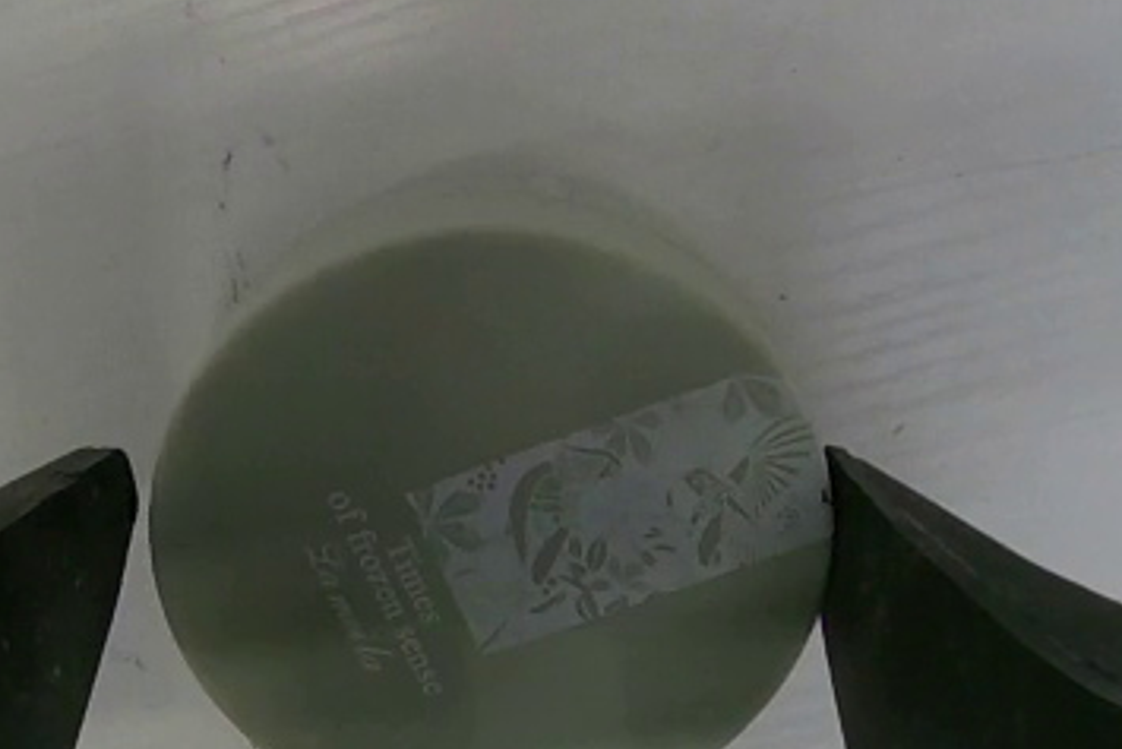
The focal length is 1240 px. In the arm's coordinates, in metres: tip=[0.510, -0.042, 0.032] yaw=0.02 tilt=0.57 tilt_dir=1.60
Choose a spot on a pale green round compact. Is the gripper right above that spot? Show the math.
Pale green round compact: at (488, 504)
Going straight down, the gripper lands at: (467, 485)
Offset right in the image ≈ 0.003 m
Offset up in the image ≈ 0.004 m
Image right, in the arm's axes = (cos(yaw), sin(yaw)) = (cos(0.02), sin(0.02)) = (1.000, 0.020)
Image up, in the arm's axes = (-sin(yaw), cos(yaw)) = (-0.020, 1.000)
Move = offset right * image right + offset up * image up = 0.003 * (1.000, 0.020) + 0.004 * (-0.020, 1.000) = (0.003, 0.004) m
Target = tip + move = (0.510, -0.042) + (0.003, 0.004) = (0.513, -0.038) m
Distance to move = sqrt(0.003^2 + 0.004^2) = 0.005 m
Lined up (within 0.02 m)? 0.005 < 0.02, so yes
